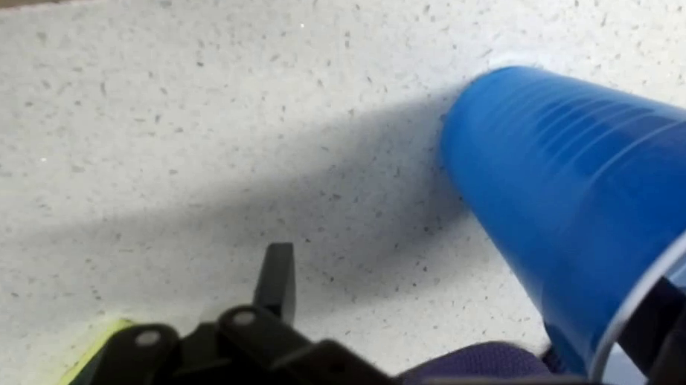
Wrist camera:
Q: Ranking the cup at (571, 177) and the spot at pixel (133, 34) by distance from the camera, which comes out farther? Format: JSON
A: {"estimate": "spot at pixel (133, 34)"}
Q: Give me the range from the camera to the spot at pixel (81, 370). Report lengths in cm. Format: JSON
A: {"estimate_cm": 21.5}
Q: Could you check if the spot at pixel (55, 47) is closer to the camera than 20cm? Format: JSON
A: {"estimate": true}
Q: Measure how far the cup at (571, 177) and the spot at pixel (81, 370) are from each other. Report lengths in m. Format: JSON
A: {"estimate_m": 0.195}
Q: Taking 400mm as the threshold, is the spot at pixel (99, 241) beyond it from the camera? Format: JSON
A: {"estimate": false}
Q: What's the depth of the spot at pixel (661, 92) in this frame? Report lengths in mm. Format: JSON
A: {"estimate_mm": 239}
